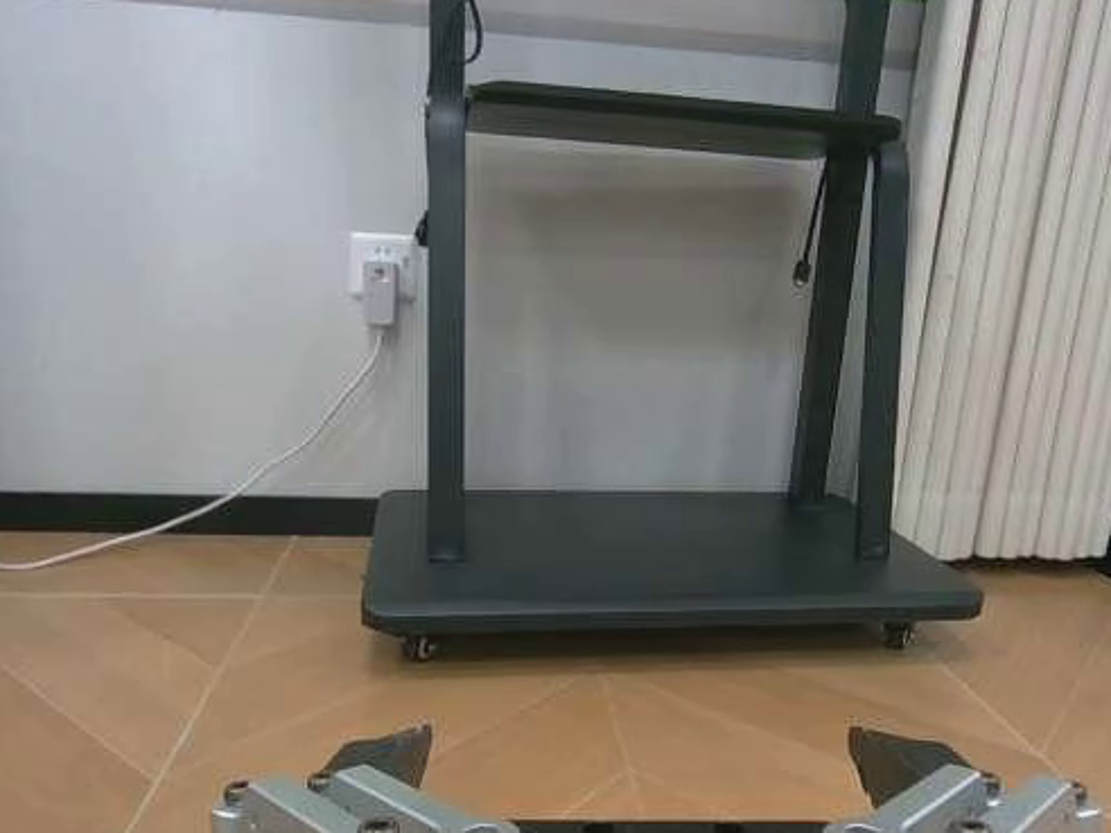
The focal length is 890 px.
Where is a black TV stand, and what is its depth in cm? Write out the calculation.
Position in the image: (466, 563)
Endpoints: (660, 95), (673, 625)
Size in pixels = sqrt((673 - 660)^2 + (625 - 95)^2) = 530 px
Real size ≈ 55.3 cm
Depth = focal length * real size / size in pixels = 890 * 55.3 / 530 = 92.9 cm
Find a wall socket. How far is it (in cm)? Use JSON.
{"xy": [366, 247], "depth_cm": 120.6}
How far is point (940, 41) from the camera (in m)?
1.099
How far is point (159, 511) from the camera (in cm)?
128.0
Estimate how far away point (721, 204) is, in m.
1.253
